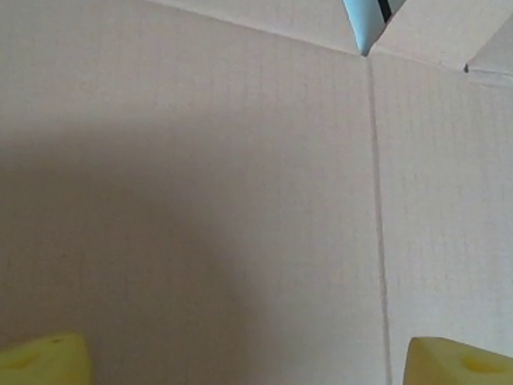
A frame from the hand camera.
> Quick one: fingertip distance to the cardboard at pixel column 103, row 119?
0.054 meters
